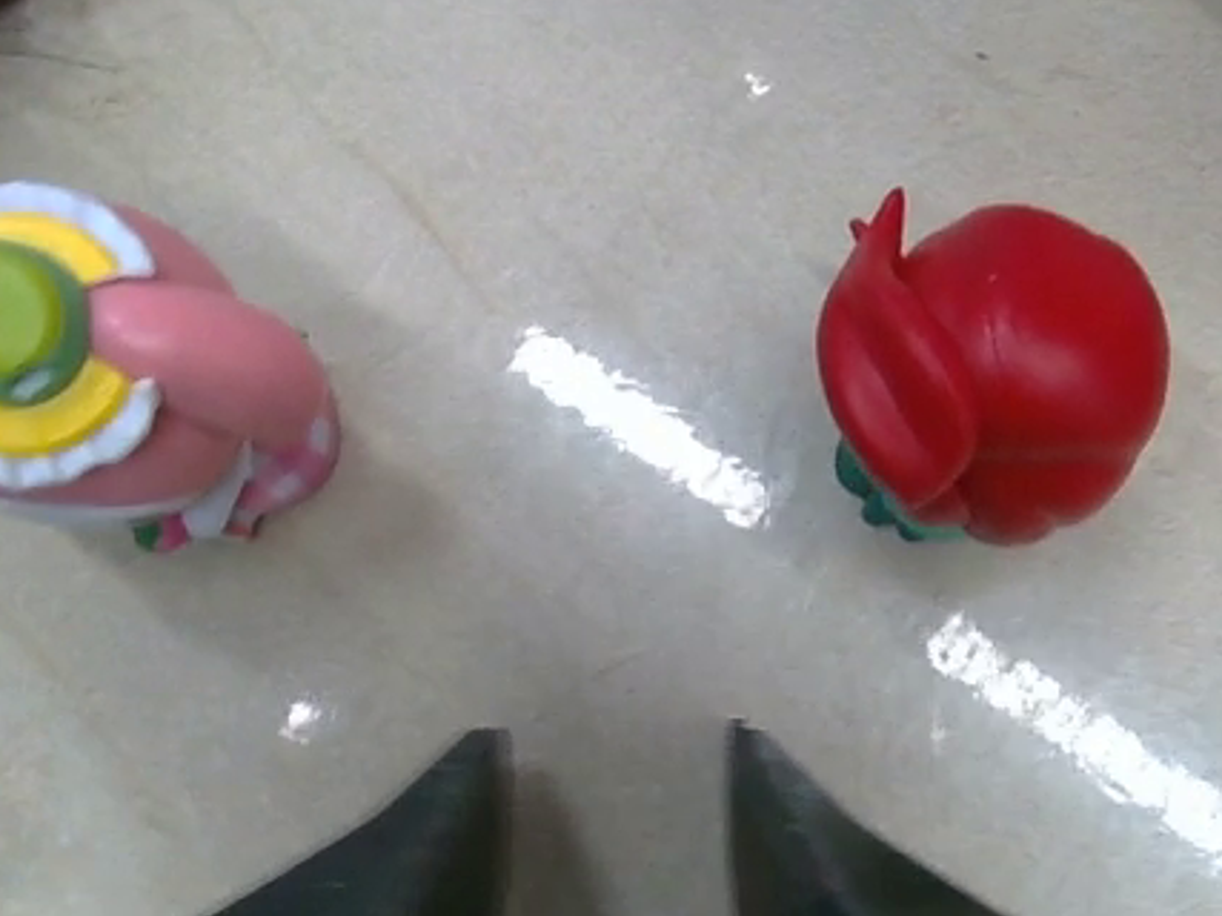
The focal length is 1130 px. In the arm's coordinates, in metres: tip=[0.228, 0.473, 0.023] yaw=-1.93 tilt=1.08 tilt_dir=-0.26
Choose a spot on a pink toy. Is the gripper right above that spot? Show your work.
Pink toy: pixel (35, 336)
Going straight down, the gripper lands at: (620, 757)
Offset right in the picture ~ -0.050 m
Offset up in the picture ~ 0.039 m
Picture right, in the arm's axes = (cos(yaw), sin(yaw)) = (cos(-1.93), sin(-1.93)) = (-0.352, -0.936)
Picture up, in the arm's axes = (-sin(yaw), cos(yaw)) = (0.936, -0.352)
Move = offset right * picture right + offset up * picture up = -0.050 * (-0.352, -0.936) + 0.039 * (0.936, -0.352) = (0.054, 0.033) m
New position = tip + move = (0.228, 0.473) + (0.054, 0.033) = (0.282, 0.506) m
Distance to move = sqrt(0.054**2 + 0.033**2) = 0.063 m
Lined up (within 0.02 m)? 0.063 >= 0.02, so no
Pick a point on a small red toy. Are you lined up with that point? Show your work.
Small red toy: pixel (994, 356)
Going straight down, the gripper lands at: (620, 757)
Offset right in the picture ~ 0.046 m
Offset up in the picture ~ 0.033 m
Picture right, in the arm's axes = (cos(yaw), sin(yaw)) = (cos(-1.93), sin(-1.93)) = (-0.352, -0.936)
Picture up, in the arm's axes = (-sin(yaw), cos(yaw)) = (0.936, -0.352)
Move = offset right * picture right + offset up * picture up = 0.046 * (-0.352, -0.936) + 0.033 * (0.936, -0.352) = (0.015, -0.055) m
New position = tip + move = (0.228, 0.473) + (0.015, -0.055) = (0.243, 0.418) m
Distance to move = sqrt(0.015**2 + (-0.055)**2) = 0.057 m
Lined up (within 0.02 m)? 0.057 >= 0.02, so no
